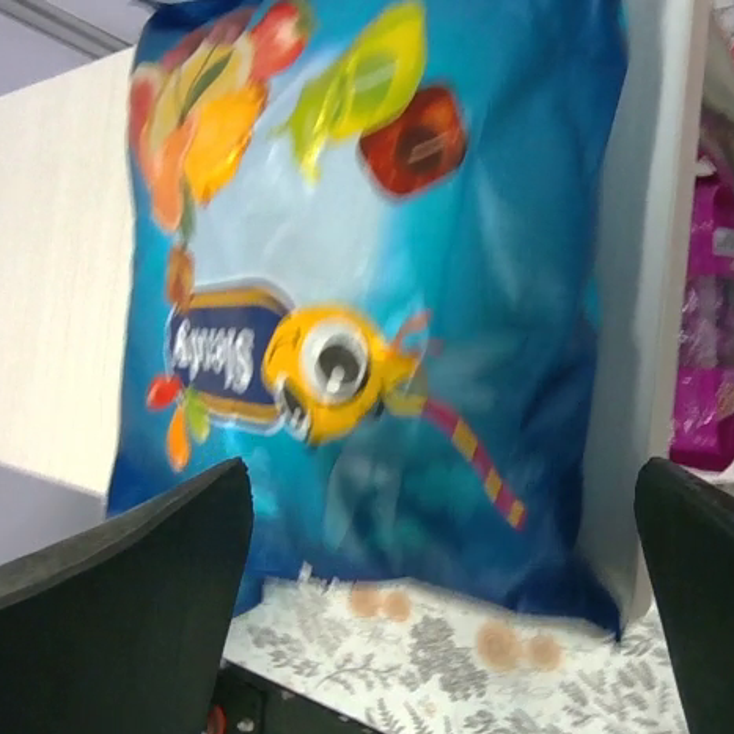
1. From the silver post located at (733,140), is the magenta bag located at (720,381) down or up in the frame?
(A) down
(B) up
A
2. As seen in the picture, which way should the gripper move horizontally to close the gap between itself and the silver post located at (733,140)?
(A) right
(B) left
A
3. Is the magenta bag located at (720,381) placed to the right of the hand?
(A) No
(B) Yes
B
